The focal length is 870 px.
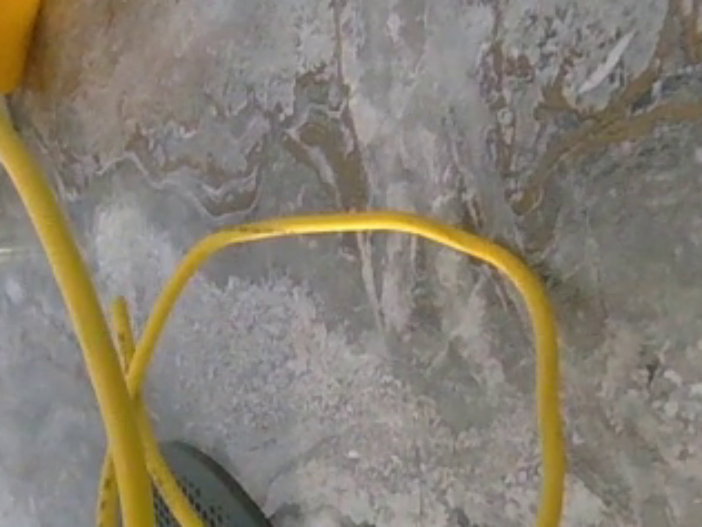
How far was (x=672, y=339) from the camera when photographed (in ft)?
0.33

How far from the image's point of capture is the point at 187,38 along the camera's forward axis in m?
0.21

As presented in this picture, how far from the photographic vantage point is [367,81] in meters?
0.15

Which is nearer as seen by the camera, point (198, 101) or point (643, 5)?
point (643, 5)

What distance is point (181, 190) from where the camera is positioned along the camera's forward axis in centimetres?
22.8

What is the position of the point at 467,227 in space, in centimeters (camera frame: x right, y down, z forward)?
(1.8, -0.5, 13.2)

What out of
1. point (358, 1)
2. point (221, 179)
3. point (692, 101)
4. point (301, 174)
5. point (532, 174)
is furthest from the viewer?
point (221, 179)

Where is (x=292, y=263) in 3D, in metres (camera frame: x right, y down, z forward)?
(-0.012, 0.000, 0.182)

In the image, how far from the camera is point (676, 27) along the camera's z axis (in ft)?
0.32

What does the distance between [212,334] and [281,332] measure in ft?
0.13

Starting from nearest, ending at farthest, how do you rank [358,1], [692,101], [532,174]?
[692,101] → [532,174] → [358,1]

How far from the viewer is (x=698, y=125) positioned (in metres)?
0.10

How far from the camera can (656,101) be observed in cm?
10.0

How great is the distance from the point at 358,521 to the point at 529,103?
0.306ft

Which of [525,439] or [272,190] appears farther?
[272,190]

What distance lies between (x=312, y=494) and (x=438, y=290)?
69 millimetres

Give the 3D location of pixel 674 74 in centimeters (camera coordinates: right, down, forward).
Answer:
(3.7, -2.2, 9.8)

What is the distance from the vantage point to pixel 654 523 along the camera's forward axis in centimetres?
10.6

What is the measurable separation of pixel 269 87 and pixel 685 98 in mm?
102

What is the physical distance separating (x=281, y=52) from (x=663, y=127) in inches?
3.72

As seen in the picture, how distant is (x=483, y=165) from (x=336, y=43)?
0.04 metres

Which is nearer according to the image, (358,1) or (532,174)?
(532,174)

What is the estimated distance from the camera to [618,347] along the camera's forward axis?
0.357ft
